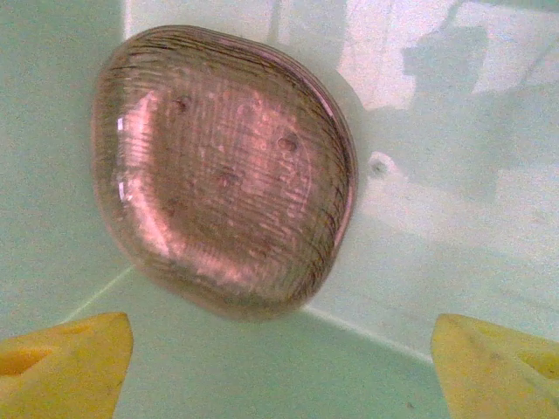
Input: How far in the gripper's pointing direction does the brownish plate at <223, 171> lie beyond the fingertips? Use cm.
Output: 10.5 centimetres.
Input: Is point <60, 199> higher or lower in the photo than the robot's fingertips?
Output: Higher.
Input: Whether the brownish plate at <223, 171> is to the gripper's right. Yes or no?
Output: No.
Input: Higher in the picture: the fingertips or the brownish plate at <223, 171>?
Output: The brownish plate at <223, 171>.
